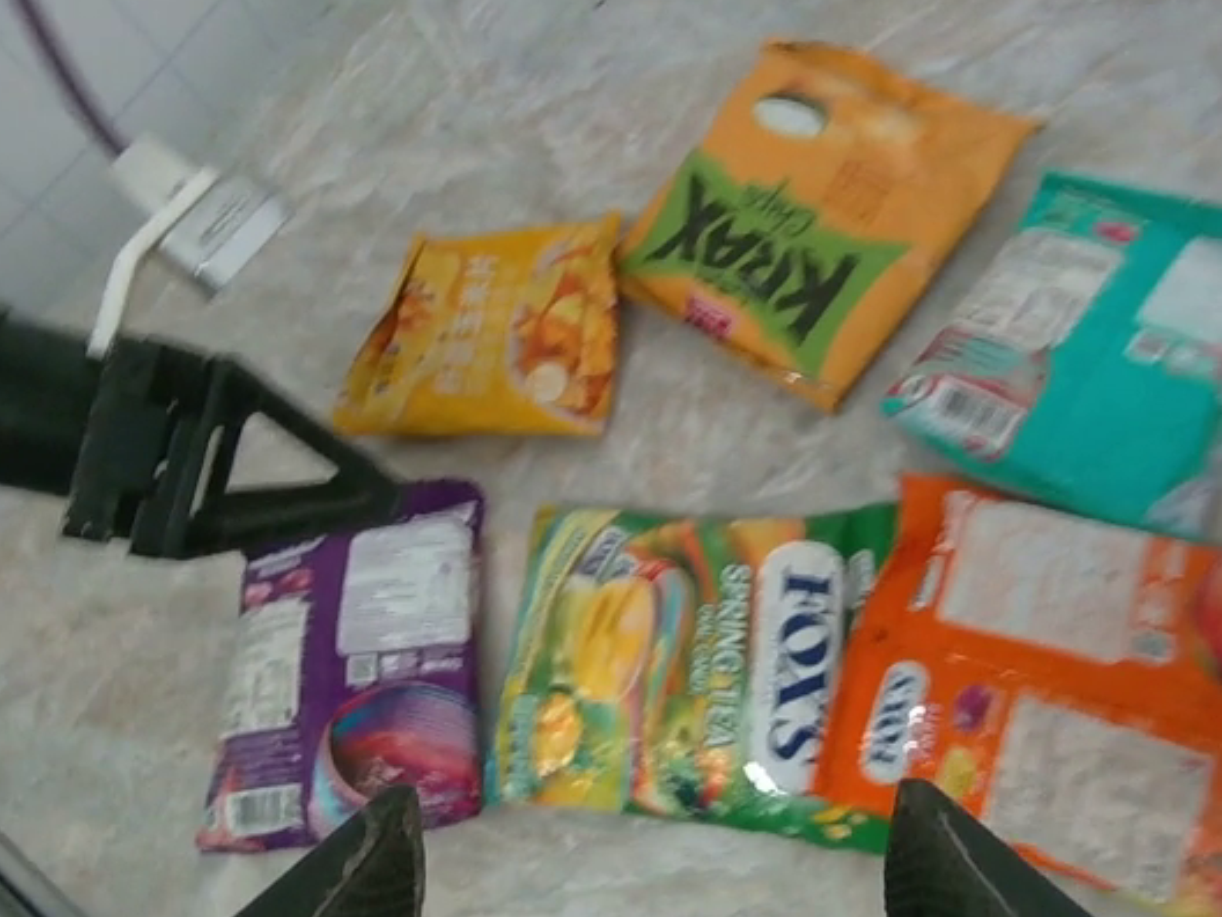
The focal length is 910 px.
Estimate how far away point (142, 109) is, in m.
0.700
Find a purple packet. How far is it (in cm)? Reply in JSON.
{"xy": [355, 702], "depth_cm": 38.3}
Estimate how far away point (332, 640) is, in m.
0.397
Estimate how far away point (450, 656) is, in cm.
38.8
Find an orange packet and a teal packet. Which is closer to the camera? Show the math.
Orange packet: at (1142, 702), depth ≈ 29.6 cm
Teal packet: at (1130, 332), depth ≈ 35.5 cm
Compare the depths: 29.6 < 35.5
Closer: orange packet
